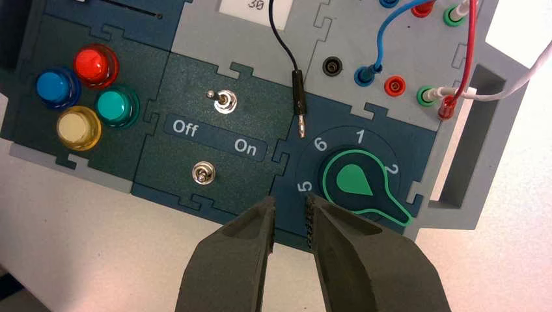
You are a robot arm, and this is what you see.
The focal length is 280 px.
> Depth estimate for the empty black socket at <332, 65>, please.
That's 19.0 centimetres.
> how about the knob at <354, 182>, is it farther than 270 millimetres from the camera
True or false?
false
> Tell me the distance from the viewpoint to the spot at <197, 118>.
It's 19.8 centimetres away.
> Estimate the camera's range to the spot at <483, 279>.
The spot at <483, 279> sits about 27.6 centimetres away.
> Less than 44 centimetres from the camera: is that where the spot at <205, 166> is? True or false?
true
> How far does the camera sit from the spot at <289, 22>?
The camera is 19.2 centimetres from the spot at <289, 22>.
